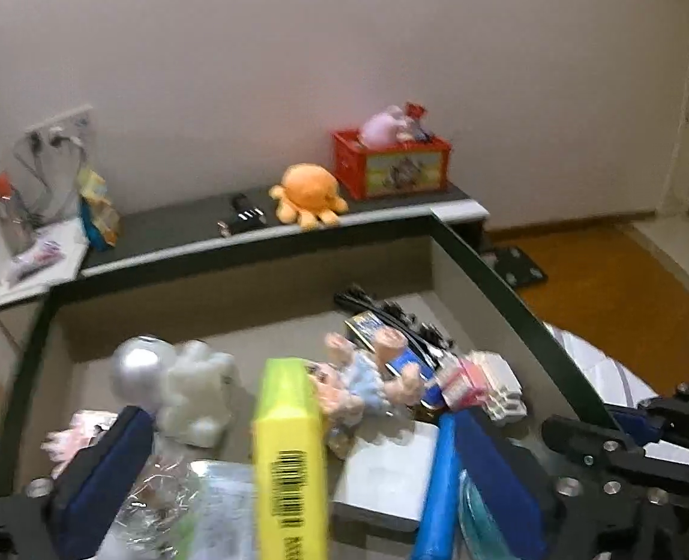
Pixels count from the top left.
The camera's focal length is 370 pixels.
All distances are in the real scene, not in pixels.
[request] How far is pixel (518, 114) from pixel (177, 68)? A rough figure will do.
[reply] ~127 cm.
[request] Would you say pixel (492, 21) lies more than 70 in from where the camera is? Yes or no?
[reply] No.
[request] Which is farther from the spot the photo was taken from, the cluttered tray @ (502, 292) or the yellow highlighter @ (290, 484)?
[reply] The cluttered tray.
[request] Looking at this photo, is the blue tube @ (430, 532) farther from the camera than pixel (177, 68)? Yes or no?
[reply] No.
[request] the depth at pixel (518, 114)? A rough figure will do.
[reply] ~131 cm.
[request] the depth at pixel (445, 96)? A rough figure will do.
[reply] ~117 cm.
